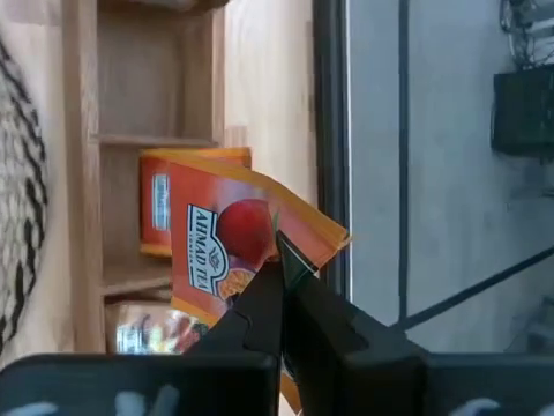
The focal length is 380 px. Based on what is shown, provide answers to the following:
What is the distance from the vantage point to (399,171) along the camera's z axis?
6.130 ft

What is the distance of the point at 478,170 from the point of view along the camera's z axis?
7.695ft

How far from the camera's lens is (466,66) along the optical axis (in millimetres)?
2147

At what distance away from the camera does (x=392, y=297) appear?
6.388ft

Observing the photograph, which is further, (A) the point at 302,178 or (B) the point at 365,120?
(B) the point at 365,120

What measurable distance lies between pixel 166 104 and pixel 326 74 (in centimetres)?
14.5

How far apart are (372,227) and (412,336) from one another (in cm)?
74.9

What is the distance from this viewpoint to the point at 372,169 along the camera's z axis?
5.691 feet

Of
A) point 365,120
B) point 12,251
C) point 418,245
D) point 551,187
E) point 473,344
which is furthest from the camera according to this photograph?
point 551,187

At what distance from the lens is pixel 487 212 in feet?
8.120

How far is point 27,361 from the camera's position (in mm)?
34

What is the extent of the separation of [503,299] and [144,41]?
313.4 cm

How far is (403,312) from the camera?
6.627 ft

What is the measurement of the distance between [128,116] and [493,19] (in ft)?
8.706

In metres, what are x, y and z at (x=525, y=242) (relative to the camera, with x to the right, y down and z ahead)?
(1.821, 0.250, 2.898)

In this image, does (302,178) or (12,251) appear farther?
(302,178)

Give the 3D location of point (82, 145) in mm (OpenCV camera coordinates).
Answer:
(-95, -31, 177)
